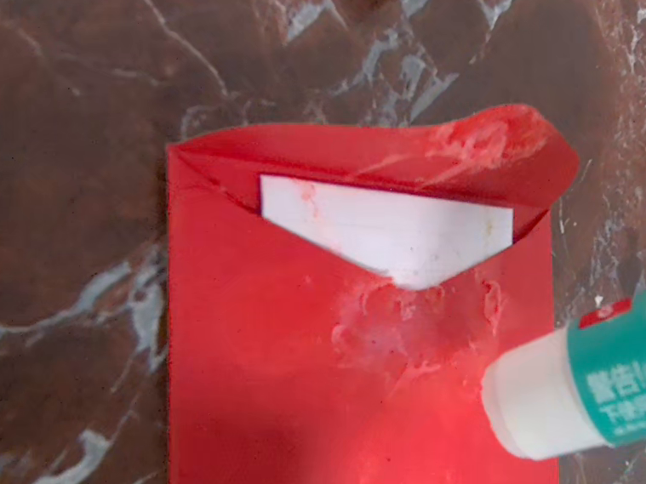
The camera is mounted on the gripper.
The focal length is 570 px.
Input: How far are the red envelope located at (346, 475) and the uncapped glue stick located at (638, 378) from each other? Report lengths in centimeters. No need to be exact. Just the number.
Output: 6
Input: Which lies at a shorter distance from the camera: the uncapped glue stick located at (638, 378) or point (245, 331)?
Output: uncapped glue stick located at (638, 378)
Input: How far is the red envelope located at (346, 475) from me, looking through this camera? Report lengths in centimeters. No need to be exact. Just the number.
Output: 12
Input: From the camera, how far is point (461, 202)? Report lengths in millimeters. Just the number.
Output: 143
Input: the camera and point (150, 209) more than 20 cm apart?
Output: no
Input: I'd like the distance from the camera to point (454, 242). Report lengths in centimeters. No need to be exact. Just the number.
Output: 14
